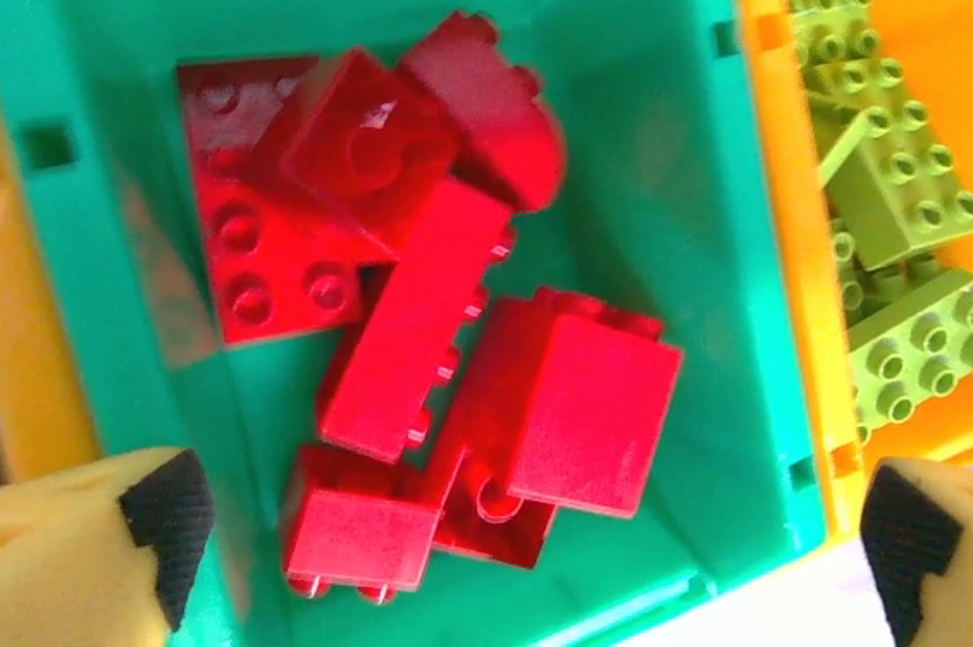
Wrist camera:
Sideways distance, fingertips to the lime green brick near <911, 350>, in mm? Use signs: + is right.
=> 112
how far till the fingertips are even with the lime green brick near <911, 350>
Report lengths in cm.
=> 9.6
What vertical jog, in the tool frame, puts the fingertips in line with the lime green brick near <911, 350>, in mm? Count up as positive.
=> -45
